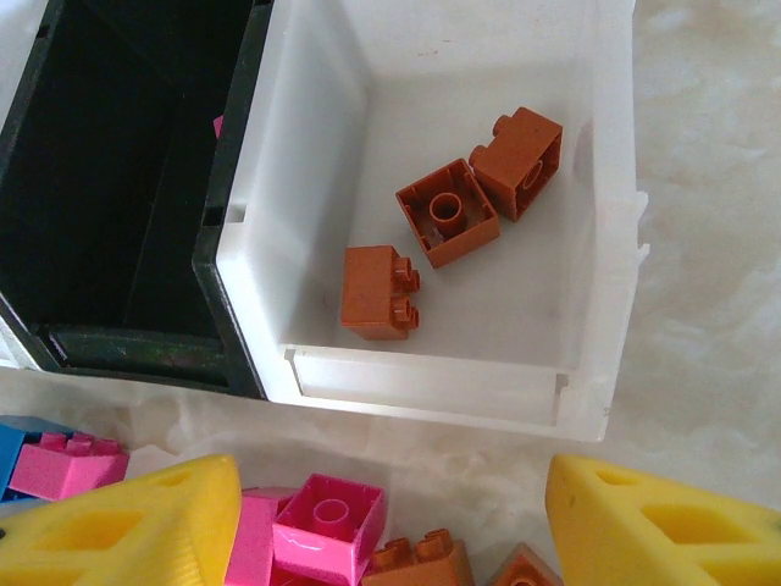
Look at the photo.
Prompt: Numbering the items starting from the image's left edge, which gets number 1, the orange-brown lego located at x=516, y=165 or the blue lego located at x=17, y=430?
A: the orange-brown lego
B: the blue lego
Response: B: the blue lego

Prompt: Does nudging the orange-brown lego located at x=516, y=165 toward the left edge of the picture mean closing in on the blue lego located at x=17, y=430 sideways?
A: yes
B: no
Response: A: yes

